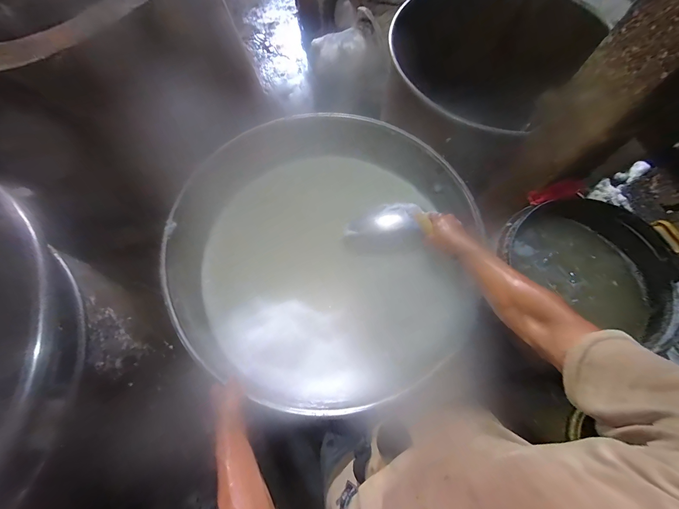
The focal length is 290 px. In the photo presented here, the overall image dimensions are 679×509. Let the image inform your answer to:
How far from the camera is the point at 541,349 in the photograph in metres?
0.397

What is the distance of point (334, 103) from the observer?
181.4cm

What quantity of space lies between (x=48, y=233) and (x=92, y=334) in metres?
0.629

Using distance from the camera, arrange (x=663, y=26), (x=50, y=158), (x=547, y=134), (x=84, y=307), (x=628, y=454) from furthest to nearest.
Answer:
1. (x=50, y=158)
2. (x=547, y=134)
3. (x=84, y=307)
4. (x=663, y=26)
5. (x=628, y=454)

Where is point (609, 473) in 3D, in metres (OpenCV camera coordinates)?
(0.196, 0.160, 0.210)

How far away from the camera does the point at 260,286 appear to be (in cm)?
97.7

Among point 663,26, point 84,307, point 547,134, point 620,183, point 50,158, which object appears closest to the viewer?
point 663,26

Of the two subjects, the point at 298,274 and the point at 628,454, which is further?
the point at 298,274

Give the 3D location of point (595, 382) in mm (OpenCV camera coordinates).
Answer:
(253, 127, 286)

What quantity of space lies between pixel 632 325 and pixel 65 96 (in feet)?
5.635

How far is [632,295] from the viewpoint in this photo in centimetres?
71.8

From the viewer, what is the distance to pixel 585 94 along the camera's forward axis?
64.0 cm

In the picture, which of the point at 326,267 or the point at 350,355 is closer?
the point at 350,355

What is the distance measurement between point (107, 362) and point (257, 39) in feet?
7.314

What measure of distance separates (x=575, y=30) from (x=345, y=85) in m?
1.120

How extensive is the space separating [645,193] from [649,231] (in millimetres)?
1387

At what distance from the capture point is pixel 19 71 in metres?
0.801

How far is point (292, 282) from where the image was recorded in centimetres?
102.0

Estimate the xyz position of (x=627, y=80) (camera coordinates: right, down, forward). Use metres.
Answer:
(0.534, -0.322, 0.536)

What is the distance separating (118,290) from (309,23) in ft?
7.243

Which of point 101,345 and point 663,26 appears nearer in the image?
point 663,26

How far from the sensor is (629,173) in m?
1.690

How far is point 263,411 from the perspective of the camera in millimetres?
566
